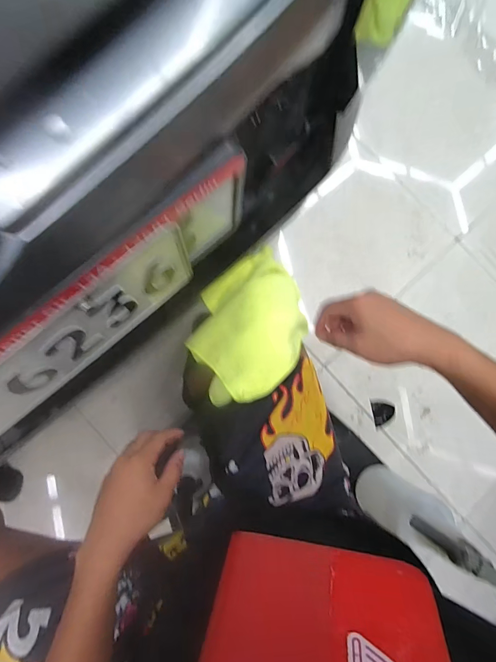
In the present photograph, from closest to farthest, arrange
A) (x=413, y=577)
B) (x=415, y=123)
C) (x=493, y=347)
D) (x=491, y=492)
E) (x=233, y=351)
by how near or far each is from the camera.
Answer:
1. (x=413, y=577)
2. (x=233, y=351)
3. (x=491, y=492)
4. (x=493, y=347)
5. (x=415, y=123)

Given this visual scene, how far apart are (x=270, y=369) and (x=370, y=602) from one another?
14.85 inches

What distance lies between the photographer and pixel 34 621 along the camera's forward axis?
0.457 meters

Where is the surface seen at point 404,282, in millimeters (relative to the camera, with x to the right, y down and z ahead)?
(496, -153, 1147)

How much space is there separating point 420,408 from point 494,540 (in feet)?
1.326

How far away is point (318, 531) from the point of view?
48.4 centimetres

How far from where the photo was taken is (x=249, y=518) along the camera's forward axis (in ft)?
1.646

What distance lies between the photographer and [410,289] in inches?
45.37

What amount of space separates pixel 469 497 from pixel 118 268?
1178 millimetres

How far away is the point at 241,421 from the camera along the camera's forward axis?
1.750 ft

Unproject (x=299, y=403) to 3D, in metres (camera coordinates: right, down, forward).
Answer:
(0.075, 0.106, 0.529)

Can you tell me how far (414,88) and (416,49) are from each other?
0.362 ft

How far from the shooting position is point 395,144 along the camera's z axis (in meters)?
1.384

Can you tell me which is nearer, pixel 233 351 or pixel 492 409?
pixel 492 409

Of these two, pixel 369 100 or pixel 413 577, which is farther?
pixel 369 100

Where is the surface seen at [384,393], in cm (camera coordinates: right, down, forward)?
(40.8, 18.6, 108.1)

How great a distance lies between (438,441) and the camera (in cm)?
104.4

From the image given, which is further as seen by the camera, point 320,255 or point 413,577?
point 320,255

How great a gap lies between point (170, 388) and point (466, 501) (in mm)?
902

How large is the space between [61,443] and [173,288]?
2.672 feet

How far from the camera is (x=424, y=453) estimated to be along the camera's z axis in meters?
1.053

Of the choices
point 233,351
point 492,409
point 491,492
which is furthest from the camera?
point 491,492

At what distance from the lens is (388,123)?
135.6 centimetres
